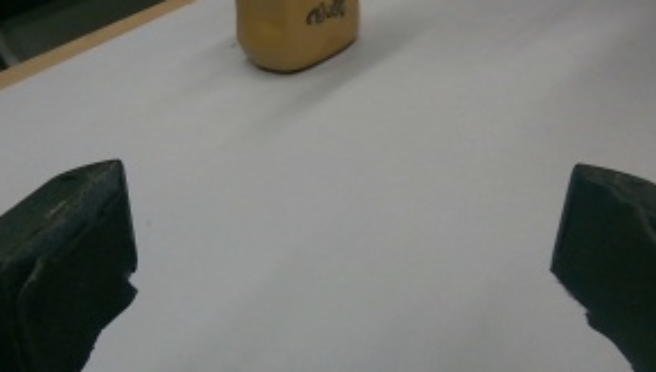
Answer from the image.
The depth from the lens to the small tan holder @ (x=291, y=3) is 29.4 cm.
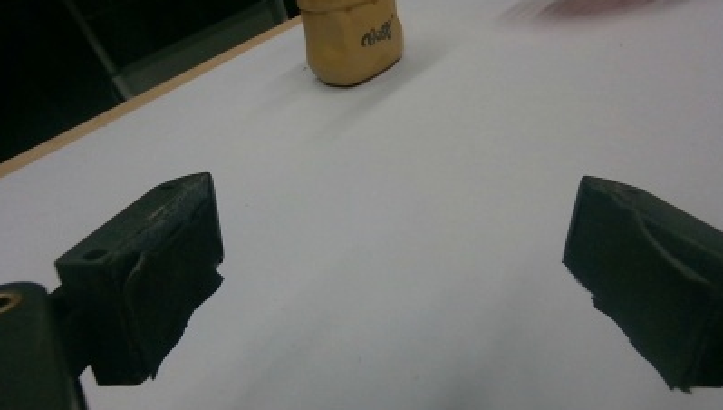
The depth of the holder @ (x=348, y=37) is 29.9 cm.
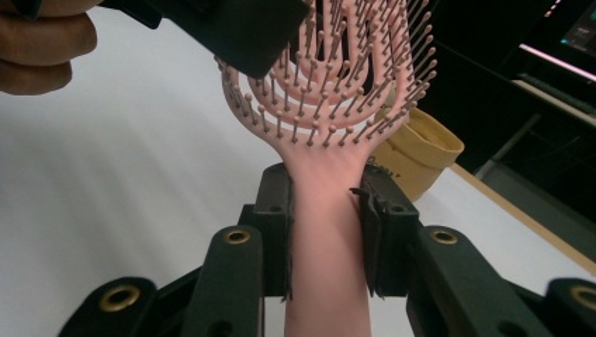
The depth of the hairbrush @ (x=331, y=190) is 8.9 cm.
